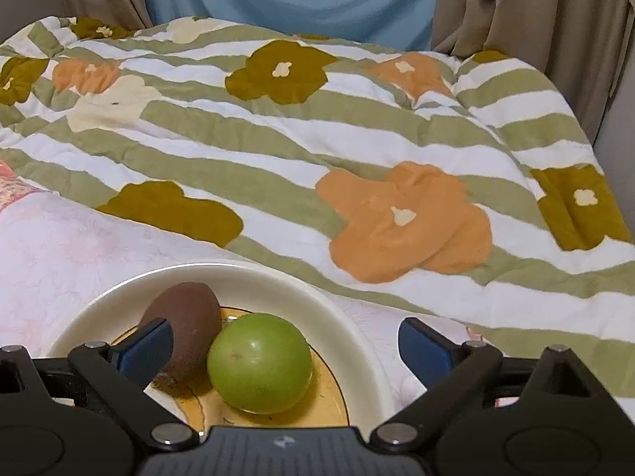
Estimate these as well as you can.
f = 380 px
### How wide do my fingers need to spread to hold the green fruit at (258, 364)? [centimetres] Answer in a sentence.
The estimated width of the green fruit at (258, 364) is 5.2 centimetres.

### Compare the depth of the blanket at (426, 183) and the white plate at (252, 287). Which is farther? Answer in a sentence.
Of the blanket at (426, 183) and the white plate at (252, 287), the camera is farther from the blanket.

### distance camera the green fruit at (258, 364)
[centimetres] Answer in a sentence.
The distance from the camera to the green fruit at (258, 364) is 17.0 centimetres.

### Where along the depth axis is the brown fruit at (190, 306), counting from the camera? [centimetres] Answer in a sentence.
Looking through the camera, the brown fruit at (190, 306) is about 20.4 centimetres away.

